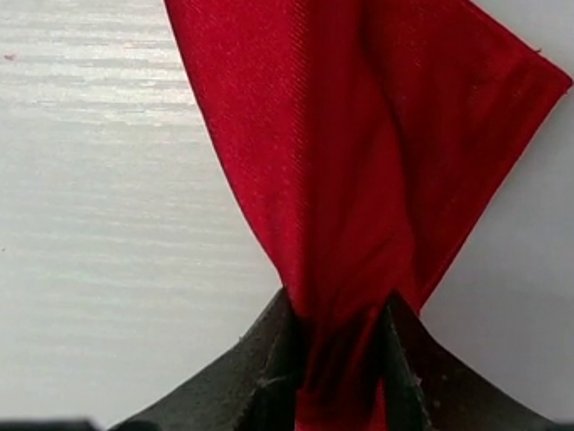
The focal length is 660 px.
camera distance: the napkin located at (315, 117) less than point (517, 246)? Yes.
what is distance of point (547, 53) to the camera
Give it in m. 0.132 m.
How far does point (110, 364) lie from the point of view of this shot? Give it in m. 0.183 m.
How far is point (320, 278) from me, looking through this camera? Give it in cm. 13.5 cm.
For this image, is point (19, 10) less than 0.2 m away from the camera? Yes.
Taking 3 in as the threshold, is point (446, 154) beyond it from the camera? Yes.
